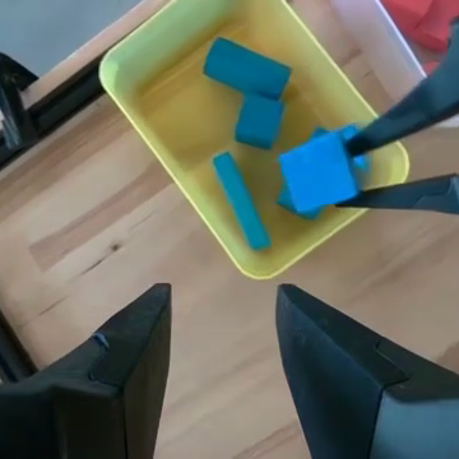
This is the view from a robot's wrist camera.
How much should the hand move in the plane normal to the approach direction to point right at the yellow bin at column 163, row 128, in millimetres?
34 mm to the left / 22 mm up.
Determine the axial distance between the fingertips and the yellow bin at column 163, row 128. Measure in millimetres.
~243 mm.
